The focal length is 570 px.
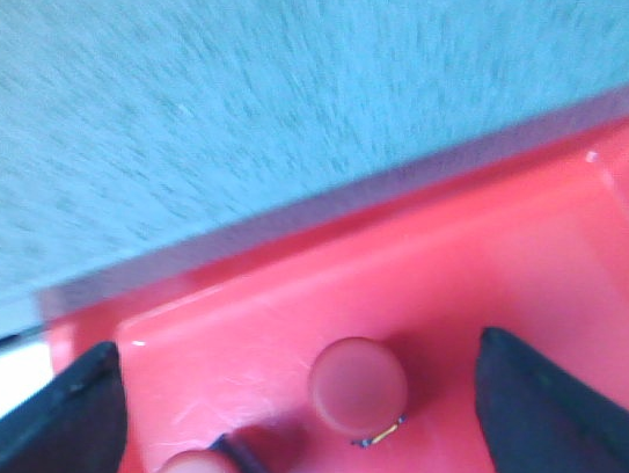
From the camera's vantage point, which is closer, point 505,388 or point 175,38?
point 505,388

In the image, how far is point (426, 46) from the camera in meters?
0.238

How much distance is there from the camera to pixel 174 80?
23.9cm

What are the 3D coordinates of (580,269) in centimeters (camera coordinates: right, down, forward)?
(13.7, 1.7, 30.2)

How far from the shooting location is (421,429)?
0.285 metres

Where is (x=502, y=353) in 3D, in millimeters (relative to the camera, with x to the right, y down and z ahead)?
(33, 21, 104)

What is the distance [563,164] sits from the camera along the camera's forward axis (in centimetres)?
31.5

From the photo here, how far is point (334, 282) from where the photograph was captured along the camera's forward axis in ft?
1.004

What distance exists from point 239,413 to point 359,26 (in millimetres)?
194

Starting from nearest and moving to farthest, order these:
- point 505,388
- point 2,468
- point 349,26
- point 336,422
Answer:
point 2,468
point 505,388
point 336,422
point 349,26

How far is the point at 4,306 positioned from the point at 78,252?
0.115 feet

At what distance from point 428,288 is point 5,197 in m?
0.204

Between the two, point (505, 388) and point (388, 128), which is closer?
point (505, 388)

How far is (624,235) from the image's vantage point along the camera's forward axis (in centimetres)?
30.5

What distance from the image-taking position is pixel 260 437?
0.942ft

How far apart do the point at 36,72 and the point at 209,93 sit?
0.077m

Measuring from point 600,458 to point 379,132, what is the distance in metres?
0.168

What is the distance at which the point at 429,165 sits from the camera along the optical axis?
239 mm

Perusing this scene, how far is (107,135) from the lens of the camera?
0.765 ft

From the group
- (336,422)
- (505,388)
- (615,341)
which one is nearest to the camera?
(505,388)

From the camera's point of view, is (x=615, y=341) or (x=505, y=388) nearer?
(x=505, y=388)

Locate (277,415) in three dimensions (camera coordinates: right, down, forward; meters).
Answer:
(-0.019, 0.090, 0.290)

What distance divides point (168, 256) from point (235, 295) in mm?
79
